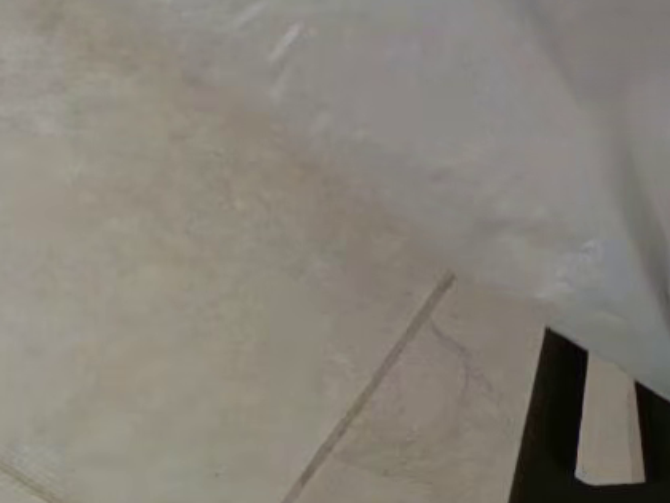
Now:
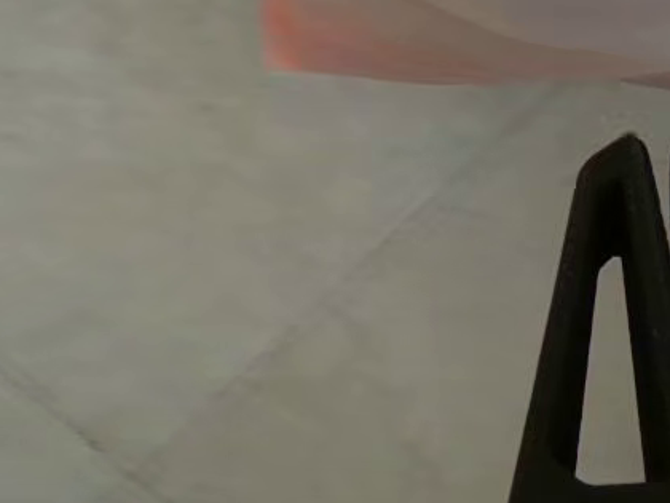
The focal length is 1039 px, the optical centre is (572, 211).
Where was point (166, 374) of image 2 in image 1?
[224, 457]
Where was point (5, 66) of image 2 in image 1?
out of view
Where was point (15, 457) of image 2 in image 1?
out of view
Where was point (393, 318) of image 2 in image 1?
[513, 334]
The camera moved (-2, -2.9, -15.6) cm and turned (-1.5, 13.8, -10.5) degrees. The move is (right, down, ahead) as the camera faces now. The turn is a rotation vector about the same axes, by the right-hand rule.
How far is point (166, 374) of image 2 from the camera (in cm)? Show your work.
Match in image 1: (224, 457)
Lens distortion: small
Without the rotation = (224, 457) rotated by (1.5, -13.8, 10.5) degrees = (-125, 357)
Shift in x = -125 - 166 = -291 px
Pixels from centre = -125 - 572 = -697 px
Depth = (focal length · move right - pixels from centre · move ahead) / shift = (1039 · (-2) - (-697) · (-15.6)) / (-291) = (-2078 - 10873.2) / (-291) = -12951.2 / (-291) = 44.5 cm
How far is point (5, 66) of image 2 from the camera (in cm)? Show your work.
Match in image 1: out of view, so can't triangulate
Depth ≈ 40.6 cm
